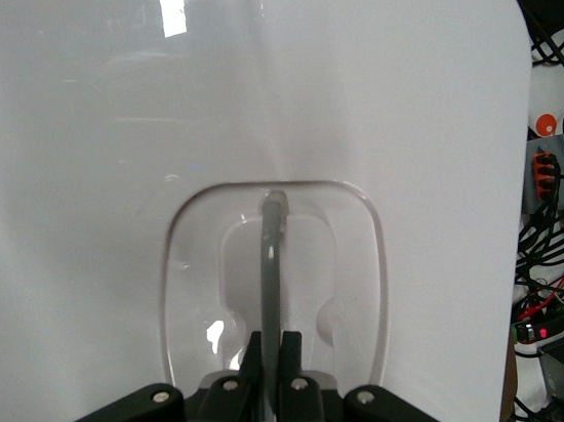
Q1. How far from the camera would you say pixel 323,187 is, in inches?
A1. 6.5 inches

Q2. For pixel 280,413 and pixel 18,305, which is farther from the camera?
A2. Pixel 18,305

Q3. Do you think pixel 492,237 or pixel 531,196 is closer to the camera?
A3. Pixel 492,237

Q4. Less than 4 inches from the camera: is that where pixel 41,293 is? Reply YES or NO.
A4. NO

